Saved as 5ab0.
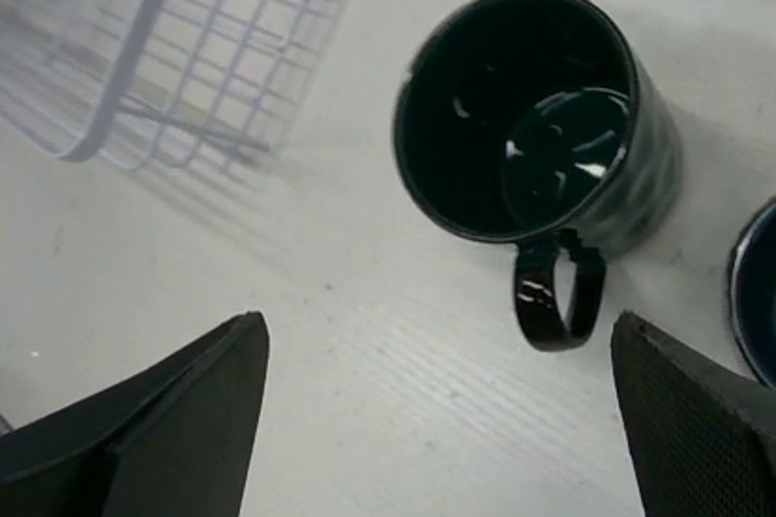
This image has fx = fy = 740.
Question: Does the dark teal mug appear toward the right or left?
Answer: right

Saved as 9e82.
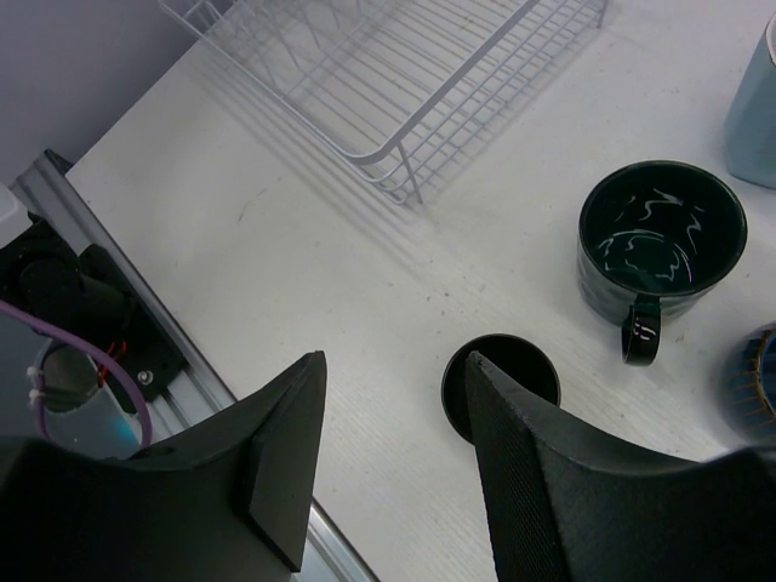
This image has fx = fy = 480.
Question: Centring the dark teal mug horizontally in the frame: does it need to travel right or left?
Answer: left

